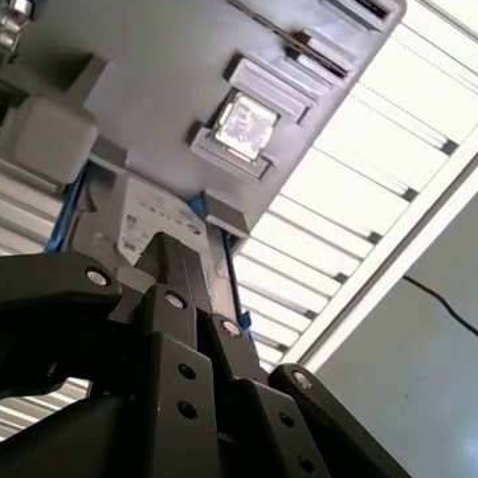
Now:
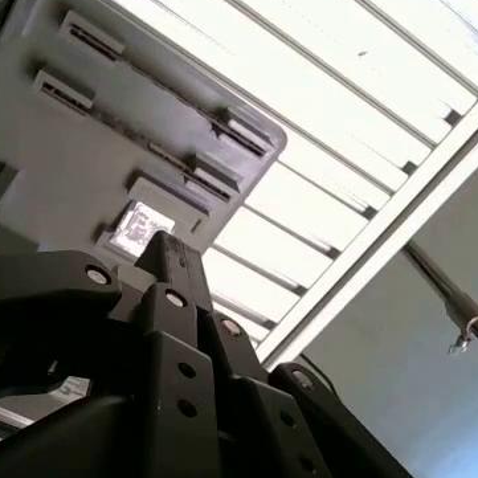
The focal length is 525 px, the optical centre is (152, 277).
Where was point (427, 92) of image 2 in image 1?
out of view
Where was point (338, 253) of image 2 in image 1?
[455, 147]
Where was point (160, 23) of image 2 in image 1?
out of view
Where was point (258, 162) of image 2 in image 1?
[372, 38]
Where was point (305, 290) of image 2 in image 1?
[415, 195]
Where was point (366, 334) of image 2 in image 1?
[419, 306]
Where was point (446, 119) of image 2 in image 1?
out of view
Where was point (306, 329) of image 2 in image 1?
[416, 241]
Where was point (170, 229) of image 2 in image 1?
[273, 122]
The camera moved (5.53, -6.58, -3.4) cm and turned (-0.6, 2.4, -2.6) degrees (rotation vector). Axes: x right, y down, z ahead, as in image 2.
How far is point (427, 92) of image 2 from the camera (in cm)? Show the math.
In image 1: out of view, so can't triangulate
Depth by eye ~ 33.5 cm
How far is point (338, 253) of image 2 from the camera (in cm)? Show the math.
In image 1: (455, 147)
Lens distortion: small
With the camera's turn undone = (455, 147) rotated by (0.6, -2.4, 2.6) degrees = (433, 157)
Parallax in y = 157 - 253 = -96 px
Pixels from centre = 157 - 277 = -120 px
Depth = (focal length * move down - pixels from centre * move ahead) / parallax = (525 * (-6.58) - (-120) * (-3.4)) / (-96) = (-3454.5 - 408) / (-96) = -3862.5 / (-96) = 40.2 cm
